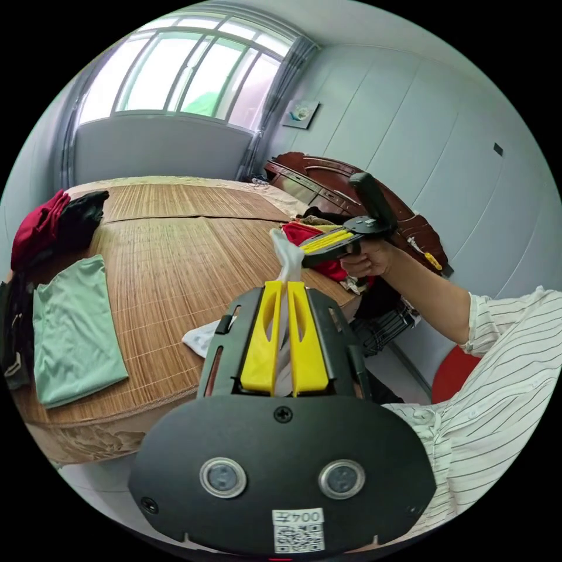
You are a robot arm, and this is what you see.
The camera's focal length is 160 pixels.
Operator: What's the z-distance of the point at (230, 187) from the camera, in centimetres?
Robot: About 159.4 centimetres
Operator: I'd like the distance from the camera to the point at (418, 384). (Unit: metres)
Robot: About 1.415 metres
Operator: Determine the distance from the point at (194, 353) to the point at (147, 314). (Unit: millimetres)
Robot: About 190 millimetres
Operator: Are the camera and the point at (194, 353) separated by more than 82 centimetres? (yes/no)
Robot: No
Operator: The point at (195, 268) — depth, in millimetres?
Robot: About 589 millimetres
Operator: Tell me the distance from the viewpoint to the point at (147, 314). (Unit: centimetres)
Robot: About 37.7 centimetres
